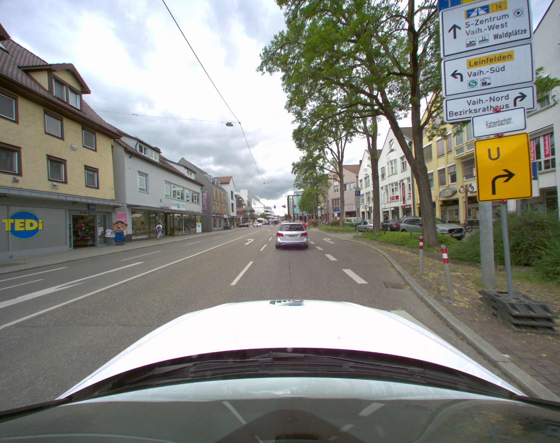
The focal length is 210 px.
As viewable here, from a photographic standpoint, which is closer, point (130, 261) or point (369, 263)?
point (369, 263)

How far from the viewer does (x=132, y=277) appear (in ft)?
19.4

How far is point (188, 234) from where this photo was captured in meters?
30.0

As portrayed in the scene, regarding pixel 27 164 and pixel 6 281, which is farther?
pixel 27 164

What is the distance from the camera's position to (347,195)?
180ft

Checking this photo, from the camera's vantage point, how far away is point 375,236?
570 inches

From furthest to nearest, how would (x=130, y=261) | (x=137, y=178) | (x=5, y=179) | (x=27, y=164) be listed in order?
(x=137, y=178) > (x=27, y=164) > (x=5, y=179) > (x=130, y=261)

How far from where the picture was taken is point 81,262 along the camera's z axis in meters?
9.99

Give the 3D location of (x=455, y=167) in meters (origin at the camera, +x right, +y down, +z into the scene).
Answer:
(17.77, -5.33, 21.66)

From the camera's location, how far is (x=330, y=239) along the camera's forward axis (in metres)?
16.8

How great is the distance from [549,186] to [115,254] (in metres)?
28.5

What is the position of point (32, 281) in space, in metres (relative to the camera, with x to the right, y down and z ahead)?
(-7.43, 1.78, 6.21)

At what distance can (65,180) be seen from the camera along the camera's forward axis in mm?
13209

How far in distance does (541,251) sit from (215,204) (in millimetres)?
41521

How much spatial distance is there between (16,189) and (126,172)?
26.8ft

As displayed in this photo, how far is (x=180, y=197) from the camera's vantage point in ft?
92.5

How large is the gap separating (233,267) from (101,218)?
1549 cm

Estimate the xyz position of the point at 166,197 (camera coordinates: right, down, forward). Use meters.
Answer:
(-13.83, -2.61, 24.74)

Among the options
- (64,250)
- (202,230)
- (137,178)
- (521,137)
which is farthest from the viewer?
(202,230)

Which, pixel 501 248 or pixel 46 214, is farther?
pixel 46 214

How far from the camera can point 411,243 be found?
980cm

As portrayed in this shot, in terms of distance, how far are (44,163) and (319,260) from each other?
54.1 ft

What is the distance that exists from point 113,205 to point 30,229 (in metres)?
4.88
